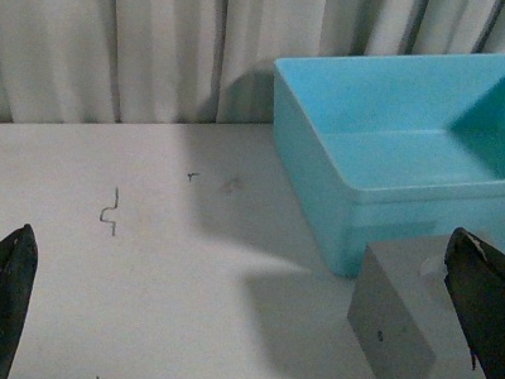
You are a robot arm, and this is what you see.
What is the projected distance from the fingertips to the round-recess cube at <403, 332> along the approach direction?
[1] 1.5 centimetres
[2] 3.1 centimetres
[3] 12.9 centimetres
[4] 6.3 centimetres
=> 3
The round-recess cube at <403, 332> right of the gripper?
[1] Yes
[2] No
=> 1
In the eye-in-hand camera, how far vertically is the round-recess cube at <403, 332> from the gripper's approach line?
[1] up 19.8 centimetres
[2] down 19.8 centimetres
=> 2
